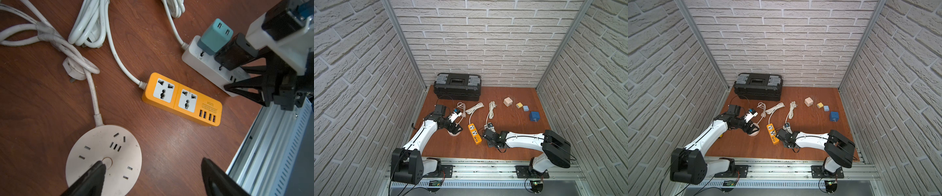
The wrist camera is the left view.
For alignment with the black plug near x=234, y=52, is a left correction of the hand required? (Y/N) -> N
Is the separation between the teal plug near x=214, y=36 and the tool tip below 120 millimeters? (Y/N) -> N
The white power strip near x=203, y=66 sits on which side of the fingers, left or right? -> right
How far forward along the tool axis does the black plug near x=234, y=52 sit relative to the gripper's fingertips? -> 153 millimeters
I'd like to know the vertical offset, gripper frame, from my fingers' line to the white power strip near x=203, y=66. -> 42 millimeters up
How far must you still advance to be level with the white power strip near x=203, y=66? -> 175 millimeters
